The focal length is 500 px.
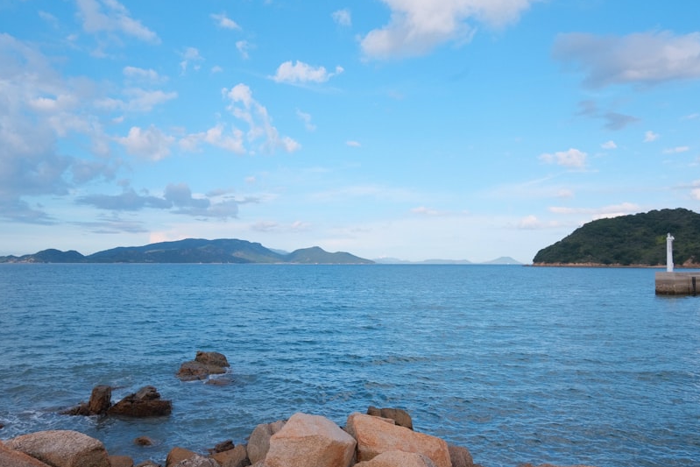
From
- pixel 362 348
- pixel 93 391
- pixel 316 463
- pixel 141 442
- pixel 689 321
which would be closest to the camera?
pixel 316 463

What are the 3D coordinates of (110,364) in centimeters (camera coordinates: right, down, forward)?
(-1411, 774, 2859)

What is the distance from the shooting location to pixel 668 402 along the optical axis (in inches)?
841

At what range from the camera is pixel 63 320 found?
47498 millimetres

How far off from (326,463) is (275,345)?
28.5 metres

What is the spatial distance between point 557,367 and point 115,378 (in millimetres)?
23866

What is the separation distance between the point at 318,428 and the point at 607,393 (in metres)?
18.7

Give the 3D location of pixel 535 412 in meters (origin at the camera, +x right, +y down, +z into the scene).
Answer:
(7.18, 6.98, 19.86)

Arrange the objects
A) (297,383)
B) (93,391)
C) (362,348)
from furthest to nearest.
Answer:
(362,348) → (297,383) → (93,391)

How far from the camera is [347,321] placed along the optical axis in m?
52.1

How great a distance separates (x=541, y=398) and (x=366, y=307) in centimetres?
4682

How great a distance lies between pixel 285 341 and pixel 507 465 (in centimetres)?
2517

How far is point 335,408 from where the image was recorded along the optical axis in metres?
20.4

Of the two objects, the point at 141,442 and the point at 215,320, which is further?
the point at 215,320

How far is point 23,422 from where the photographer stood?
18.1 metres

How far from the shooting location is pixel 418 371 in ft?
90.9

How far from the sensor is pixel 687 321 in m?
49.3

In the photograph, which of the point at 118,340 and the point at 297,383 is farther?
the point at 118,340

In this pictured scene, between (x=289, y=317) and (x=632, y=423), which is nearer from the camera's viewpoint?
(x=632, y=423)

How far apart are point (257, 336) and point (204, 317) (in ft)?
50.1

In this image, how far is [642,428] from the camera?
18.2 meters

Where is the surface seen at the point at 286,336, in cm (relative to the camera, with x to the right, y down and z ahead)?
(-519, 846, 4024)

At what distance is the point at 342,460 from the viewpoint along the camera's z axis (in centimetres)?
840
